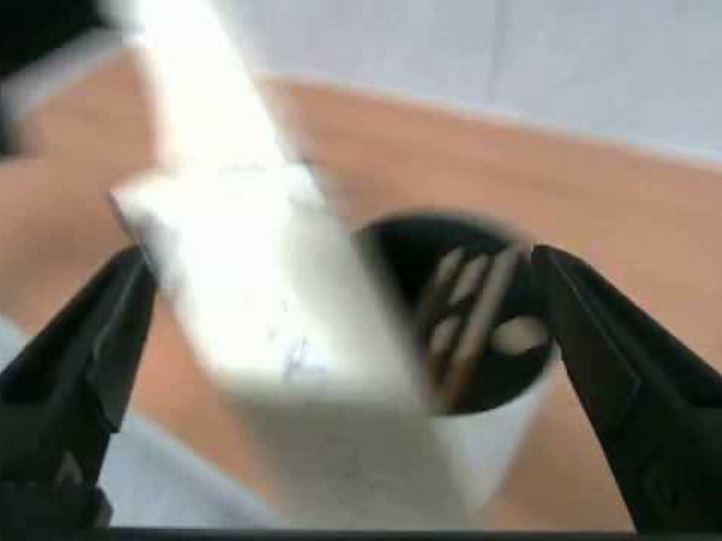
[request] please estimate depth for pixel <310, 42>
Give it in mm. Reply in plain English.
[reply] It's 788 millimeters away.
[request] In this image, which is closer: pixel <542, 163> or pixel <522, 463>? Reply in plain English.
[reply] Pretty sure it's pixel <522, 463>.
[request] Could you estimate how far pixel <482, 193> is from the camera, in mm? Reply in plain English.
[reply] Pixel <482, 193> sits about 691 millimeters away.
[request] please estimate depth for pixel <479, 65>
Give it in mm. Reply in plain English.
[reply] I'd say 690 millimeters.
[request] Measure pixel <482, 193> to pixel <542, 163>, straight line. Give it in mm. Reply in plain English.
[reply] ~93 millimeters
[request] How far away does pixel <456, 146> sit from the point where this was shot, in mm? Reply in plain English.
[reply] Around 736 millimeters.
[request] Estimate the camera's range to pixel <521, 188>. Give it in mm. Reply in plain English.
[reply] Estimated at 688 millimeters.
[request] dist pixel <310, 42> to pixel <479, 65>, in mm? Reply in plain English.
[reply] About 277 millimeters, straight-line.
